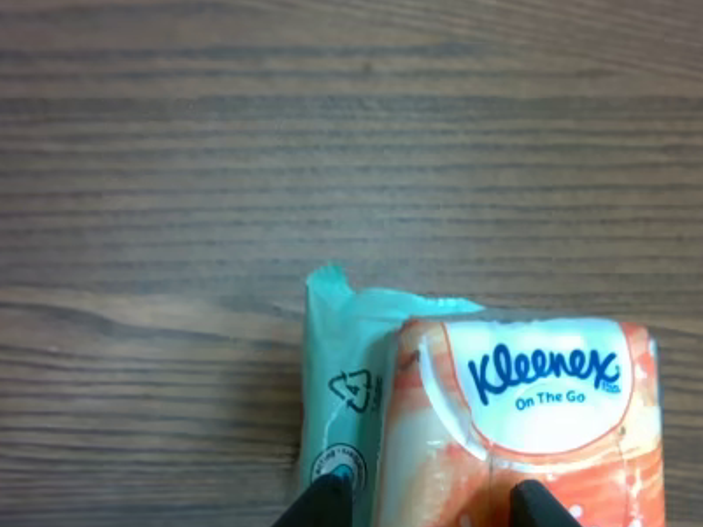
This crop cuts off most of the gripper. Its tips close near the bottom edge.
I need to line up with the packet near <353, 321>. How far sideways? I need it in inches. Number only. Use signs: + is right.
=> -0.7
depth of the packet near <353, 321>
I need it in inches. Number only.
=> 4.7
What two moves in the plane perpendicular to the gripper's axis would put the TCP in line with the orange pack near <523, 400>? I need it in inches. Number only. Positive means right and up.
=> 0.6, 0.5
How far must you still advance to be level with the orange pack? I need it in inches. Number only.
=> 0.5
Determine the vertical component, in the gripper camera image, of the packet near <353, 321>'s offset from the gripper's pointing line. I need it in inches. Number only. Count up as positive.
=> 0.7
